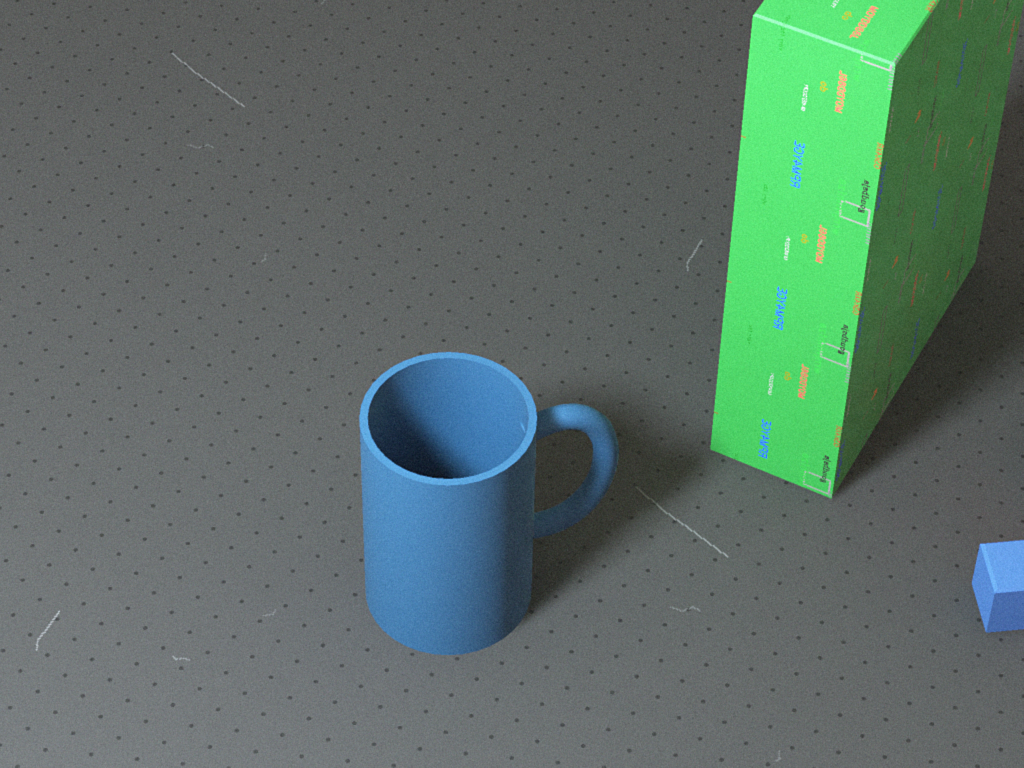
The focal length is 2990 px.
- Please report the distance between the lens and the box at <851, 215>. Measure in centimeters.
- 109.7 cm
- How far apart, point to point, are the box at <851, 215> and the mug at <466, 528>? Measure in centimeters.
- 18.2 cm
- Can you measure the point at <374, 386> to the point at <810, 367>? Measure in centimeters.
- 17.5 cm
